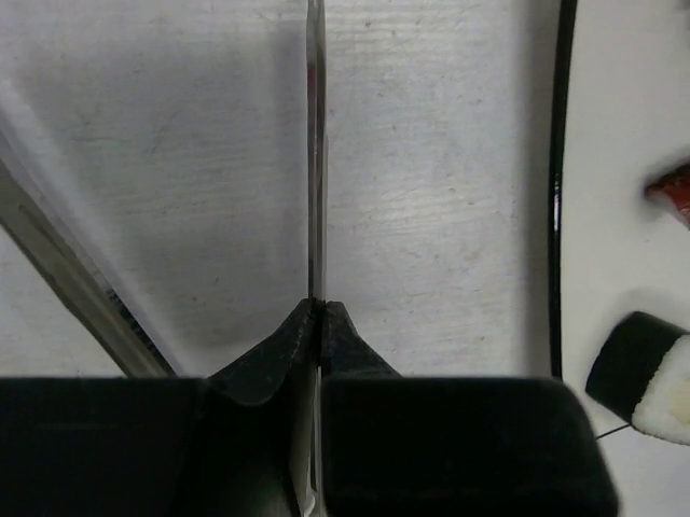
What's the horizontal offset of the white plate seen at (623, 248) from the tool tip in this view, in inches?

Something like 4.7 in right.

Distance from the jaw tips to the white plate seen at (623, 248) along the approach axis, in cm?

The white plate seen at (623, 248): 2.9 cm.

